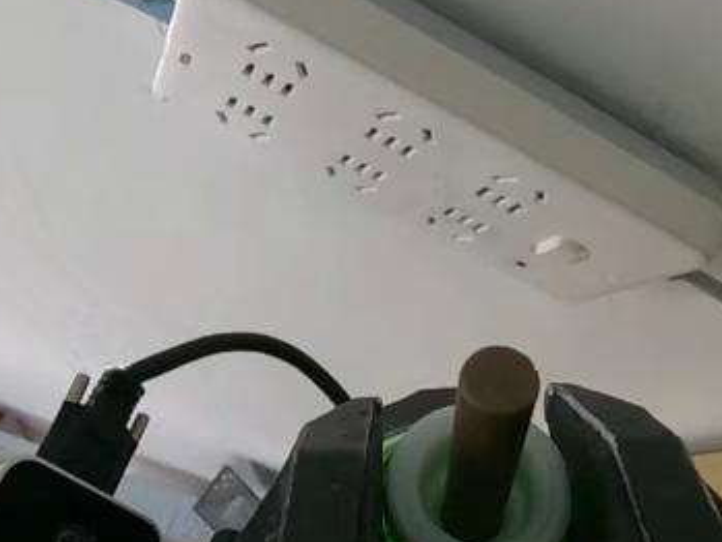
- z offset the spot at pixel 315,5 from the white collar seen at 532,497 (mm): 136
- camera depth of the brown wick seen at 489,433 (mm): 73
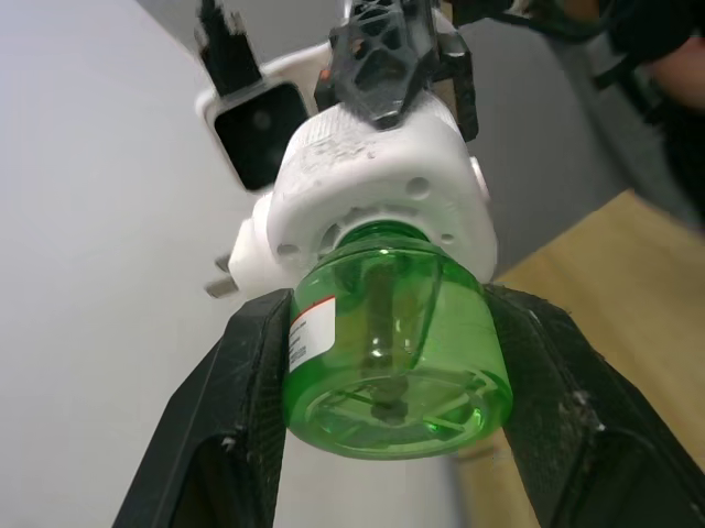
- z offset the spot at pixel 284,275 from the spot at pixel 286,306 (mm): 32
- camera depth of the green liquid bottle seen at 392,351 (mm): 69
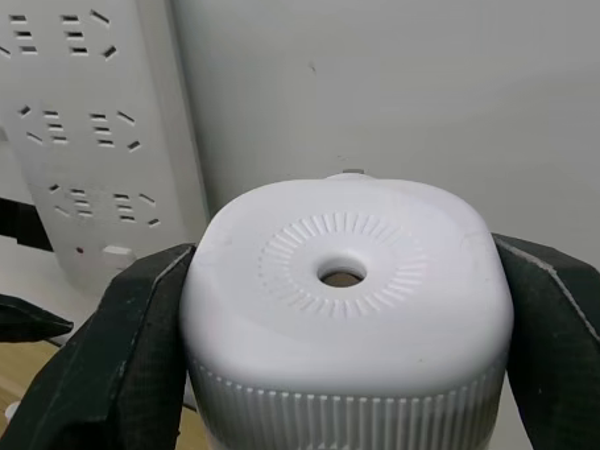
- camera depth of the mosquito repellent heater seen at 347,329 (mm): 78
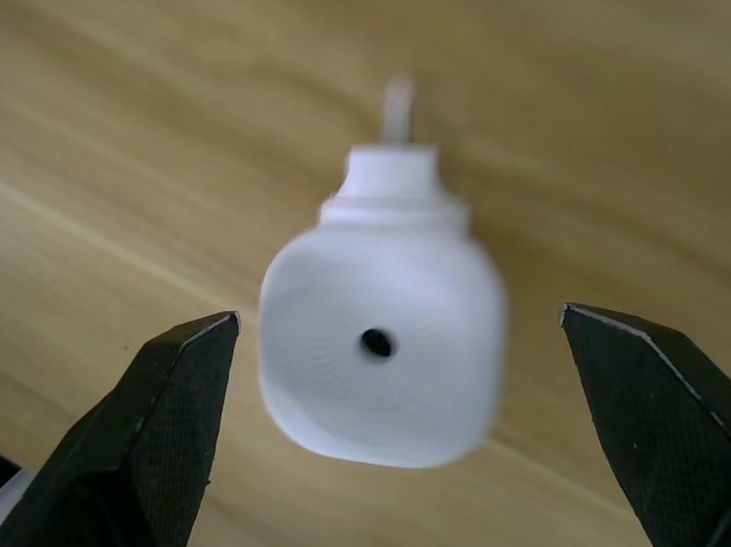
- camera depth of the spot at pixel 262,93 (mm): 113
